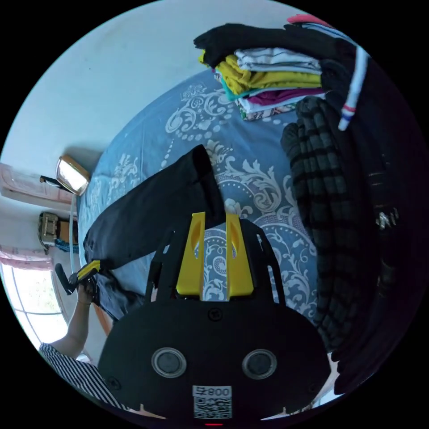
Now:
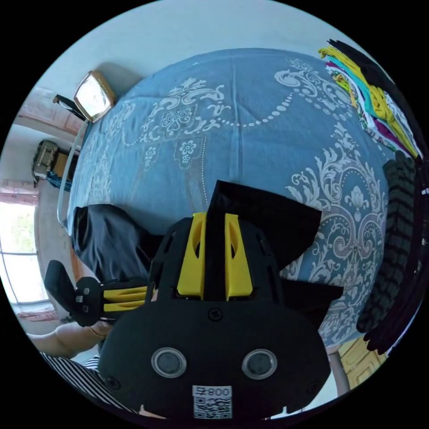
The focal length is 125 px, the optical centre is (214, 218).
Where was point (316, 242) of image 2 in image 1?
hidden
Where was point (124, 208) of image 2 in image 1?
[109, 263]
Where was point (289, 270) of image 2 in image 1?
hidden
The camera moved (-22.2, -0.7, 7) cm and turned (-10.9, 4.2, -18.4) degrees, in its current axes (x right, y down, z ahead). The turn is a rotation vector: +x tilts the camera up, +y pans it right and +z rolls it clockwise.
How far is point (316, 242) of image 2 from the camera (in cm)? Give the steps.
Same point in image 1: hidden, so can't triangulate
Depth: about 15.0 cm
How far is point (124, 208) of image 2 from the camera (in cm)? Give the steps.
Same point in image 1: (109, 263)
Lens distortion: too large to triangulate
Depth: about 27.4 cm
